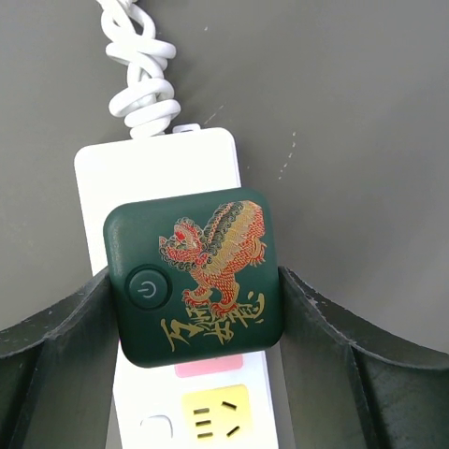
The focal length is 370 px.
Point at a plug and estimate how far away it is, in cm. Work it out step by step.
Pixel: (218, 416)
Edges: (186, 424), (250, 414)
Size in pixels = sqrt((250 - 186)^2 + (424 - 414)^2) = 65 px
Actual size: about 3.2 cm
Depth = focal length * actual size / size in pixels = 370 * 3.2 / 65 = 18.2 cm
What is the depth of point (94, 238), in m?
0.174
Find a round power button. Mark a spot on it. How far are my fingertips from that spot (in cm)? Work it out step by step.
Where the fingertips would meet: pixel (202, 277), depth: about 14.9 cm
Round power button: pixel (148, 284), depth: about 11.9 cm
Ahead = object depth - fingertip depth = 11.9 - 14.9 = -3.0 cm
Right of the fingertips: about -1.7 cm
Down from the fingertips: about -0.2 cm
Straight-line distance = sqrt(ahead^2 + right^2 + down^2) = sqrt((-3.0)^2 + (-1.7)^2 + (-0.2)^2) = 3.5 cm
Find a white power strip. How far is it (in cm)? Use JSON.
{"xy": [179, 164], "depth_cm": 17.4}
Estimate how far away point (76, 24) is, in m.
0.196
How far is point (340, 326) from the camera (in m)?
0.089
